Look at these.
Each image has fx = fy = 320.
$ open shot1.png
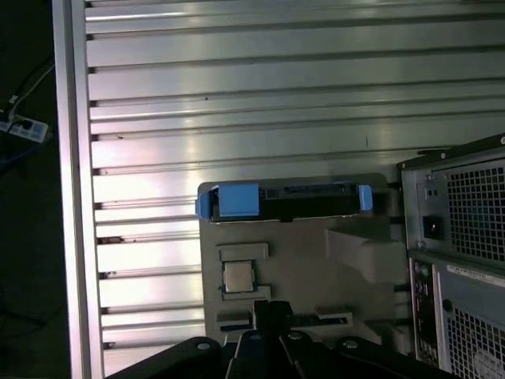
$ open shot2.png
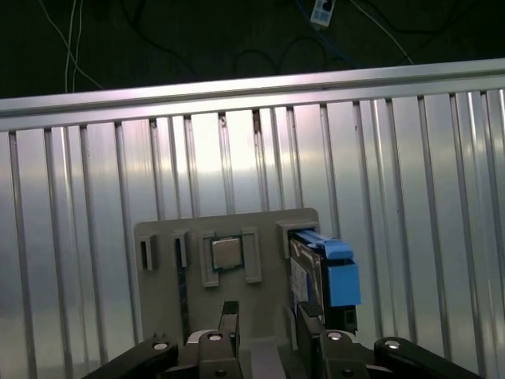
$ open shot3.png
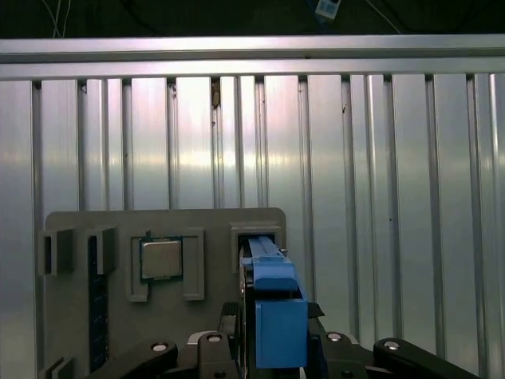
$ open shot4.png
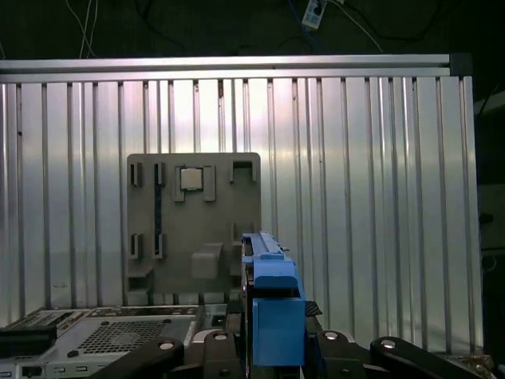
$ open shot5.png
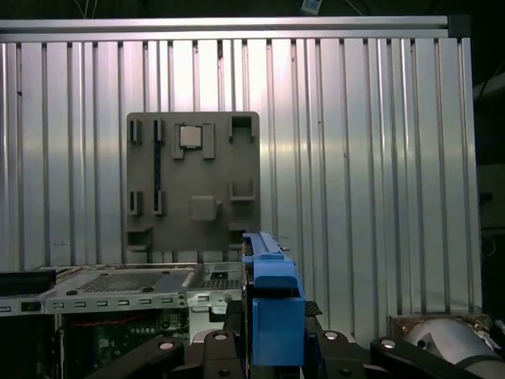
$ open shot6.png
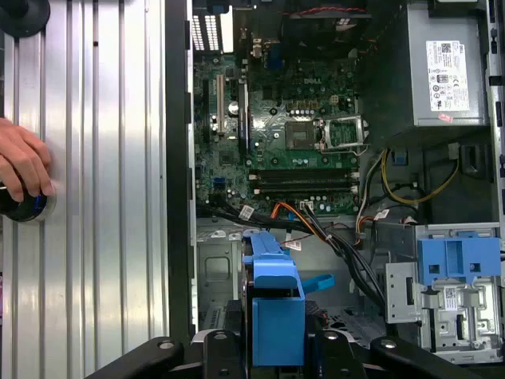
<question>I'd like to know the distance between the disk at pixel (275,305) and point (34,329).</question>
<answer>It's about 494 millimeters.</answer>
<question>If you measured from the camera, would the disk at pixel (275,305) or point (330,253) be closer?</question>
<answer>The disk at pixel (275,305) is nearer the lens.</answer>
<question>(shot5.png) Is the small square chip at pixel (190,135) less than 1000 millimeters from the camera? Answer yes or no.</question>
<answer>Yes.</answer>
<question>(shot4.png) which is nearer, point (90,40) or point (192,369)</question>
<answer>Looks like point (192,369).</answer>
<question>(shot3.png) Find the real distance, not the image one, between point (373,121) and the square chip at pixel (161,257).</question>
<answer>It's about 226 millimeters.</answer>
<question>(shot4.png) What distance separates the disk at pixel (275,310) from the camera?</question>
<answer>Around 122 millimeters.</answer>
